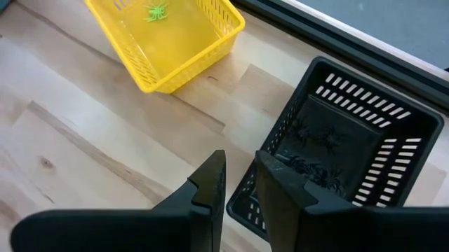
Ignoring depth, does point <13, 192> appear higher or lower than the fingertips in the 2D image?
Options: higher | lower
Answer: lower
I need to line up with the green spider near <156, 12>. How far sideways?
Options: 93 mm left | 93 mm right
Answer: 93 mm left
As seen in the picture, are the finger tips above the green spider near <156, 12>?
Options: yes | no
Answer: no
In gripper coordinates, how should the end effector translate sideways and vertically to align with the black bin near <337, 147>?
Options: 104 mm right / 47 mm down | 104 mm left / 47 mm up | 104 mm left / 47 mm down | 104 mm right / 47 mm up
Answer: 104 mm right / 47 mm down
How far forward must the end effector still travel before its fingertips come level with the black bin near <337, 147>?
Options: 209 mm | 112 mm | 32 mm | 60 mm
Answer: 112 mm
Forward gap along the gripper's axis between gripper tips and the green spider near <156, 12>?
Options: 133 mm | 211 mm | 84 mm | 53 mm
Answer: 211 mm
